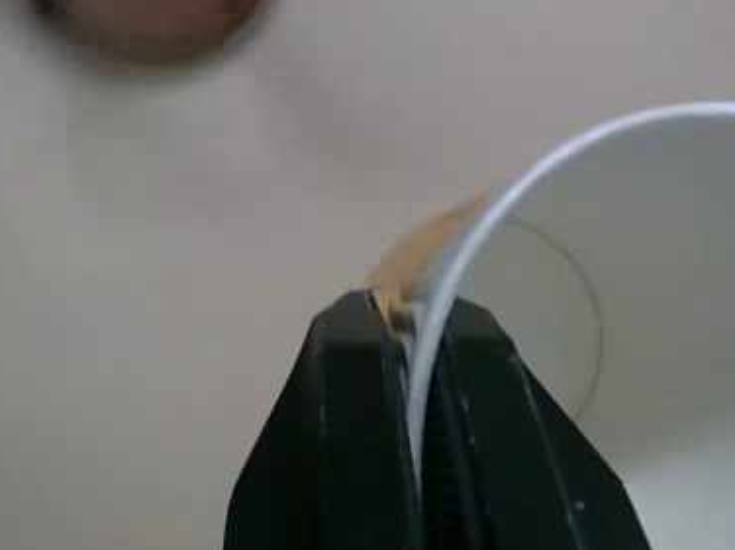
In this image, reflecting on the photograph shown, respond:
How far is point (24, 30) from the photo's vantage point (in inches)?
8.62

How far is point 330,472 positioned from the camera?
62 millimetres

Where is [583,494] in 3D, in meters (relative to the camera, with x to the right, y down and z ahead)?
(0.017, 0.018, 0.065)

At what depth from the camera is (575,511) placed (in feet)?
0.208

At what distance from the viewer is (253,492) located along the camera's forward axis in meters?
0.065

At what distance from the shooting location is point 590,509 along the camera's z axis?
2.52 inches

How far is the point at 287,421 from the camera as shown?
6.9 centimetres

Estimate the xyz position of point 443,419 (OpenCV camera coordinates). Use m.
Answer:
(0.006, 0.012, 0.069)

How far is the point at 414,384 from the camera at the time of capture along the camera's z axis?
0.071m

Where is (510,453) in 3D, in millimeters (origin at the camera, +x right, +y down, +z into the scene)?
(12, 15, 65)

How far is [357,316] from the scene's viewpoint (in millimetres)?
77

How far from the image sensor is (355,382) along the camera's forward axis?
0.068 metres
